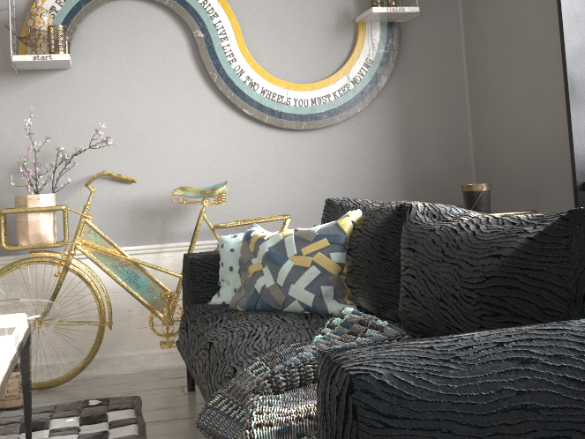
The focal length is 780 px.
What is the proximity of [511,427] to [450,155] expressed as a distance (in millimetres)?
3054

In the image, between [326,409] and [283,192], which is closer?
[326,409]

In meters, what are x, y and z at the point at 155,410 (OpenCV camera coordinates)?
(-0.54, 0.75, 3.19)

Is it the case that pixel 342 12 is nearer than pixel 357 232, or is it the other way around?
pixel 357 232

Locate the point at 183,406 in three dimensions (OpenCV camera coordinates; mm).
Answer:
(-434, 740, 3214)

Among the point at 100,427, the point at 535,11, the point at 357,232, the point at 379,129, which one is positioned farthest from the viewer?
the point at 379,129

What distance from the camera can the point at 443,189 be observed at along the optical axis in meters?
4.24

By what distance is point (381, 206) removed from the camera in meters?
2.76

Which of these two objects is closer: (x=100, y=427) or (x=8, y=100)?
(x=100, y=427)

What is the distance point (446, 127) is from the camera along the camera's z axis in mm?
4237

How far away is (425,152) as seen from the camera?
4.21 meters

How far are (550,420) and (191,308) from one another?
6.64 ft

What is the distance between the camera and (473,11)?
4.10 meters

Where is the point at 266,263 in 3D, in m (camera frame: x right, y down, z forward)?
(-0.09, 0.16, 2.88)

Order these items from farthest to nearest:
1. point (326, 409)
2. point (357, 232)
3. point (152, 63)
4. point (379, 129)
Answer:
point (379, 129), point (152, 63), point (357, 232), point (326, 409)

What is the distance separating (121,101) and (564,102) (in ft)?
6.81

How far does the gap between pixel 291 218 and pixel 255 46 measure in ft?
2.98

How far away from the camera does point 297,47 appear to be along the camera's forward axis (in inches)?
158

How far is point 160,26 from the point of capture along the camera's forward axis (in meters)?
3.84

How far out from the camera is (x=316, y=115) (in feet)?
13.2

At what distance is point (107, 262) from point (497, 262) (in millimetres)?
2257

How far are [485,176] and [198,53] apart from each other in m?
1.64

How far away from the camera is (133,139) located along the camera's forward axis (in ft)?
12.6
